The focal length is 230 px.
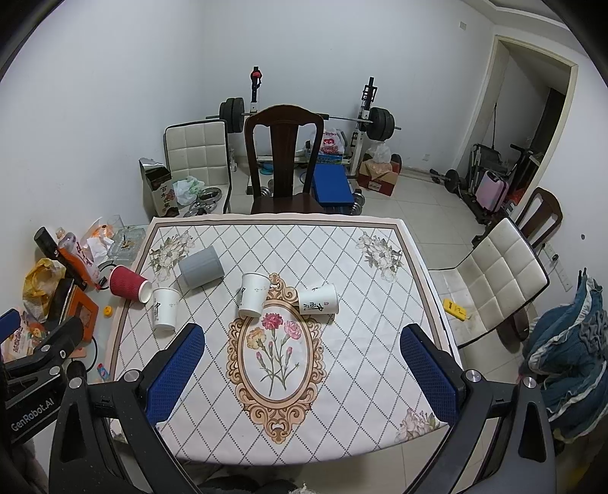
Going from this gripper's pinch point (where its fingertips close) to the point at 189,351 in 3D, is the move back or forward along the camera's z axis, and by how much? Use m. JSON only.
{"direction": "back", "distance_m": 0.036}

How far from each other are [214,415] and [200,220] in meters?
0.576

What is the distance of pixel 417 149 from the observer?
2276 millimetres

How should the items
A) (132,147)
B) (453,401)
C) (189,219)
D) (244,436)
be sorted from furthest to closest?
(132,147) > (189,219) > (244,436) > (453,401)

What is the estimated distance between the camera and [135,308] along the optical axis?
0.494 meters

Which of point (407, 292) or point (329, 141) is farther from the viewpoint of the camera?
point (329, 141)

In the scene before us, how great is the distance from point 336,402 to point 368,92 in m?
2.148

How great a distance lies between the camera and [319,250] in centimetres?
67.1

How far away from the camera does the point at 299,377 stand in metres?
0.446

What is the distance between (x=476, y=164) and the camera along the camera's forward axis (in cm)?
212.5

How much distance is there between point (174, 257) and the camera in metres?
0.612

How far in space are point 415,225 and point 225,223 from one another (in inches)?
69.45

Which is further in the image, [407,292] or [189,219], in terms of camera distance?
[189,219]

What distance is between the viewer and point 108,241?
1.905ft

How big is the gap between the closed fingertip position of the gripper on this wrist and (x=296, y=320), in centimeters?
41.4

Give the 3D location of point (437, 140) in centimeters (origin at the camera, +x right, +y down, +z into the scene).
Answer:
(158.5, -138.9, 216.3)

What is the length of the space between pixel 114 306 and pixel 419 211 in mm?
2395

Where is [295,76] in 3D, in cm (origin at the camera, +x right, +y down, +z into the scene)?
(-5.4, -157.7, 158.1)

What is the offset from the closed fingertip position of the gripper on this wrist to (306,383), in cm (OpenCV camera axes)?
(0.8, 22.3, 31.0)

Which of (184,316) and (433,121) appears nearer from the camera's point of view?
(184,316)

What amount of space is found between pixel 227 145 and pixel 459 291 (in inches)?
58.86

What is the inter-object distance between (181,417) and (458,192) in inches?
128.35

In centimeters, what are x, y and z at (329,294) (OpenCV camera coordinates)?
(5.9, 7.9, 50.8)

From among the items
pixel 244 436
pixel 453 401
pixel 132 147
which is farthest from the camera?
pixel 132 147

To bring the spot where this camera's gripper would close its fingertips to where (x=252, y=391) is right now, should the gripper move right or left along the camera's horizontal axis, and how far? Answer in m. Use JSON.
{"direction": "left", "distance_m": 0.103}

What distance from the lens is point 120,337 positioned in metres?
0.437

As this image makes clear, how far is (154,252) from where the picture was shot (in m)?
0.614
